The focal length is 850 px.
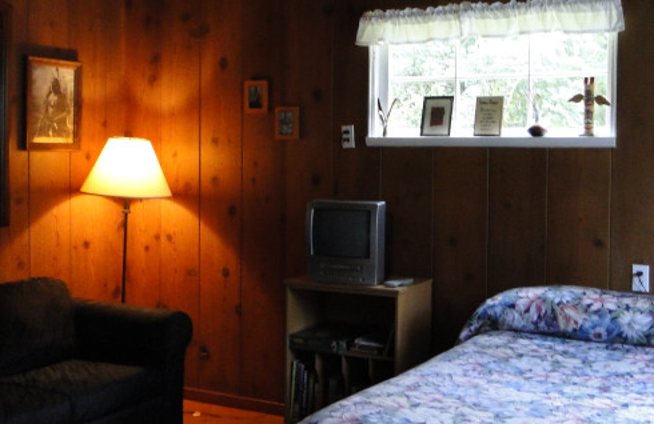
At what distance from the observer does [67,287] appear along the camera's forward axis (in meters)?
4.28

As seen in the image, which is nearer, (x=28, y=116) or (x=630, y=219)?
(x=630, y=219)

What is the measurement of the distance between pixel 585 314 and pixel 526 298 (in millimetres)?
250

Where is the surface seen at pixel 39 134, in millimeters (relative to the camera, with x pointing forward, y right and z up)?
(4307, -1434, 392)

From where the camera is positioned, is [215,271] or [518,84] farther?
[215,271]

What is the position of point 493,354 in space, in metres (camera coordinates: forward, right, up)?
(3.08, 0.60, -0.51)

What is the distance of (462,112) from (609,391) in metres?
1.74

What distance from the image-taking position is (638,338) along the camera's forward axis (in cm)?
315

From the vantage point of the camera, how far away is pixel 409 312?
150 inches

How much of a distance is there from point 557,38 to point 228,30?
1743 mm

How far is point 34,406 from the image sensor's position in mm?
3236

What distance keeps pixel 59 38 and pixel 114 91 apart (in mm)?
471

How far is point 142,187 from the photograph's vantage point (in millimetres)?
4373

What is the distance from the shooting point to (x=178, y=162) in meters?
4.74

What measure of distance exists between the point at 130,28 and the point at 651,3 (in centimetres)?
282

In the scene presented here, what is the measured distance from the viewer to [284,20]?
436cm

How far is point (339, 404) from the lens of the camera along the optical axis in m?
2.41

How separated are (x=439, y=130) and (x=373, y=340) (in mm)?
1028

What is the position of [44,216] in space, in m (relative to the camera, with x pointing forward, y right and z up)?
(4.40, -1.43, -0.02)

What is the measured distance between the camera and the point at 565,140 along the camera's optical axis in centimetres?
366

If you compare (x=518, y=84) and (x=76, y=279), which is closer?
(x=518, y=84)
